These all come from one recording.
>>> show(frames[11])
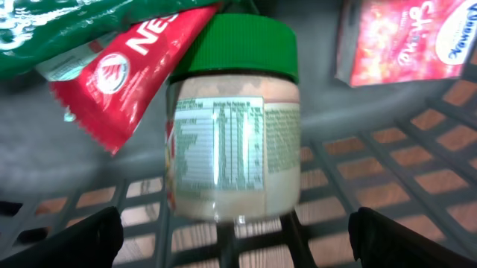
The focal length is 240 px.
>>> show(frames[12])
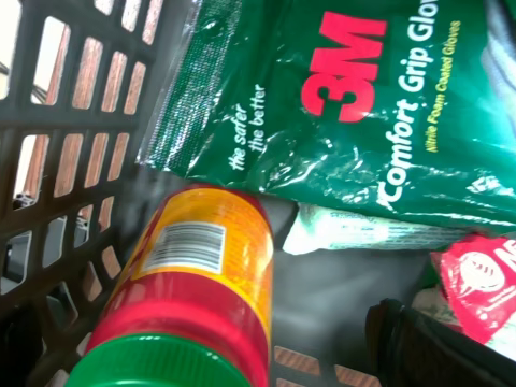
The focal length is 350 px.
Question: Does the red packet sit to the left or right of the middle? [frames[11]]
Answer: right

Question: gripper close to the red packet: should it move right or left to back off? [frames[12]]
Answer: left

